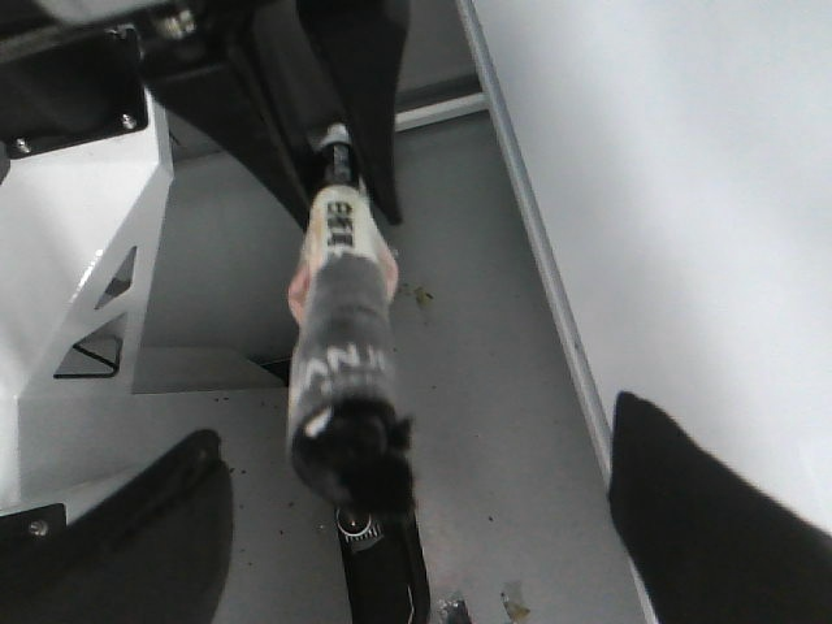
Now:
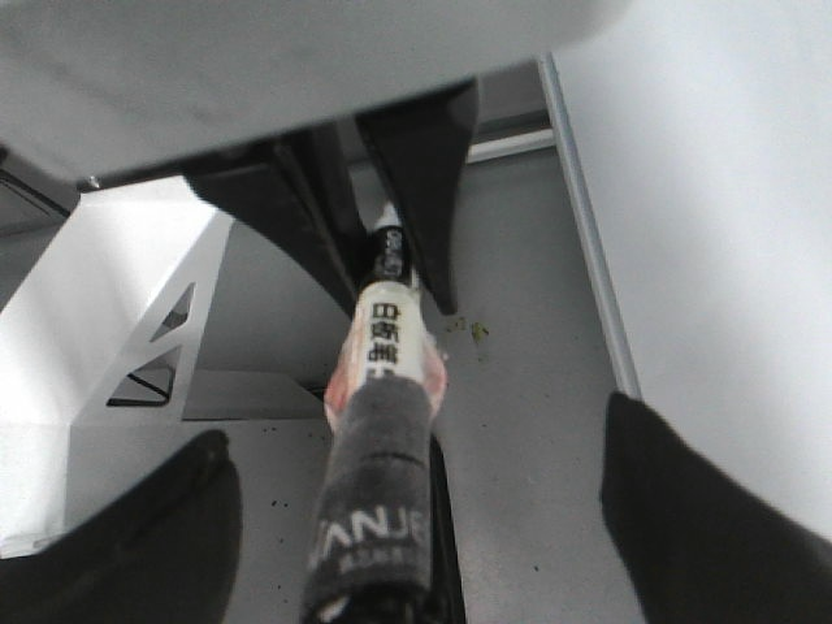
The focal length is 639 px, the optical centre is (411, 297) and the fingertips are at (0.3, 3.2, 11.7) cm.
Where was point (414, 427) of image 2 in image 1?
[373, 292]
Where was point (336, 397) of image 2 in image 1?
[303, 287]
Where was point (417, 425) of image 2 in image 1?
[376, 291]
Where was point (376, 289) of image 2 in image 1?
[328, 192]
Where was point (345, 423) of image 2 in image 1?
[313, 292]
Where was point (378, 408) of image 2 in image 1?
[341, 277]
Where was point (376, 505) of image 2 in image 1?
[347, 342]
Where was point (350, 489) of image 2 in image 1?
[323, 333]
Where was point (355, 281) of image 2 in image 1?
[308, 189]
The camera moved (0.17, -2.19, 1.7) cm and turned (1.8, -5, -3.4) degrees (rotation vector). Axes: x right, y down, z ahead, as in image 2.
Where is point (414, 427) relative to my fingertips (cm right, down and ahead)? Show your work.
In image 1: (373, 292)
Lens distortion: small
Without the rotation = (373, 292) rotated by (-1.8, 5, 3.4) degrees = (429, 311)
Disparity in y = 311 - 427 = -116 px
Pixels from centre = 311 - 297 = 14 px
Depth = (focal length * move down - pixels from centre * move ahead) / disparity = (639 * (-2.19) - 14 * 1.7) / (-116) = (-1399.41 - 23.8) / (-116) = -1423.21 / (-116) = 12.3 cm
Right of the camera = (x - centre x) * depth / focal length = (414 - 411) * 12.3 / 639 = 0.1 cm
Down from the camera = (y - centre y) * depth / focal length = (427 - 297) * 12.3 / 639 = 2.5 cm
From the fingertips = (right, down, depth) - fingertips = (0.1, 2.5, 12.3) - (0.3, 3.2, 11.7) = (-0.2, -0.7, 0.6) cm
Between the fingers? maybe
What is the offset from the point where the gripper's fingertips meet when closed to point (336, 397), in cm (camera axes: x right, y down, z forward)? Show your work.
In image 1: (303, 287)
Lens distortion: small
Without the rotation = (303, 287) rotated by (-1.8, 5, 3.4) degrees = (360, 302)
Disparity in y = 302 - 397 = -95 px
Pixels from centre = 302 - 297 = 5 px
Depth = (focal length * move down - pixels from centre * move ahead) / disparity = (639 * (-2.19) - 5 * 1.7) / (-95) = (-1399.41 - 8.5) / (-95) = -1407.91 / (-95) = 14.8 cm
Right of the camera = (x - centre x) * depth / focal length = (336 - 411) * 14.8 / 639 = -1.7 cm
Down from the camera = (y - centre y) * depth / focal length = (397 - 297) * 14.8 / 639 = 2.3 cm
From the fingertips = (right, down, depth) - fingertips = (-1.7, 2.3, 14.8) - (0.3, 3.2, 11.7) = (-2.0, -0.9, 3.1) cm
Between the fingers? no
